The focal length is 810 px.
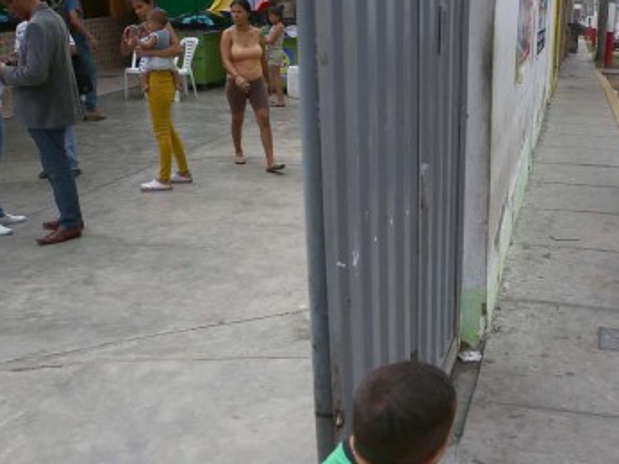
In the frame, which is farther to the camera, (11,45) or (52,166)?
(11,45)

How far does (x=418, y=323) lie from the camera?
10.1ft

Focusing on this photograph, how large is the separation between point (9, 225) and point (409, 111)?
4549 millimetres

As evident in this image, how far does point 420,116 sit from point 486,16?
1.08 meters

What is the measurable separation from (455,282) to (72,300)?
2.36 meters

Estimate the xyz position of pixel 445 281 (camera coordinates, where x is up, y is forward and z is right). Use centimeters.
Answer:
(-22, 360, 61)

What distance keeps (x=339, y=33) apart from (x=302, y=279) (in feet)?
10.8

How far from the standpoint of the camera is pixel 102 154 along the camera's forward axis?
898 centimetres

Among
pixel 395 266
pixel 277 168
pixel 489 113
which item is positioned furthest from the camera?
pixel 277 168

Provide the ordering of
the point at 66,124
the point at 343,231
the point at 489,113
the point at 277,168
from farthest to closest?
the point at 277,168 → the point at 66,124 → the point at 489,113 → the point at 343,231

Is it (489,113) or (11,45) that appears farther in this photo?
(11,45)

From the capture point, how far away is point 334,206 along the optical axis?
6.77ft

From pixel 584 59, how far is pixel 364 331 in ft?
94.1

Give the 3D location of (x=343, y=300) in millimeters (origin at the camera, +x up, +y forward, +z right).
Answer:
(-182, 2150, 91)

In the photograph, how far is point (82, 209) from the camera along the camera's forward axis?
687cm

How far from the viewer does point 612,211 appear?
6970mm

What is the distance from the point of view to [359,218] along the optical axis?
87.9 inches

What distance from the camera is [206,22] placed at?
14.3 meters

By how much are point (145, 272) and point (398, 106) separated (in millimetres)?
3232

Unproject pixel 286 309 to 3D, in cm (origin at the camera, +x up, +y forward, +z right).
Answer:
(-45, 474, -13)

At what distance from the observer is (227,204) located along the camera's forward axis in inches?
274

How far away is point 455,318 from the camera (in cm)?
400
